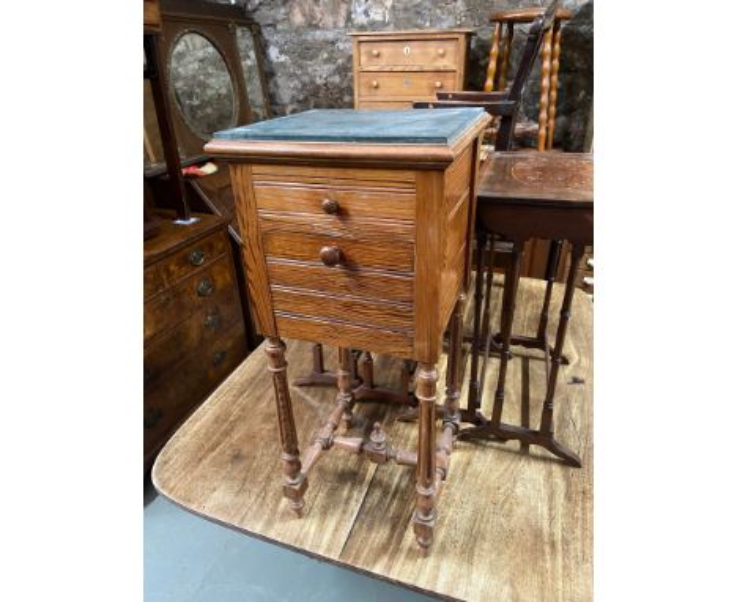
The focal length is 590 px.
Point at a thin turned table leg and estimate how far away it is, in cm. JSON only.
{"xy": [559, 342], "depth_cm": 149.4}
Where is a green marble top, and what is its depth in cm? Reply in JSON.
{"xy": [361, 126], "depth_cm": 101.8}
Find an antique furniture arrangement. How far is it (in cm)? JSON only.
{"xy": [359, 263], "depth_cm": 103.6}
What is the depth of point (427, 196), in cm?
94.0
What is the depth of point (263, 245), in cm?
109.7
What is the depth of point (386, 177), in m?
0.950
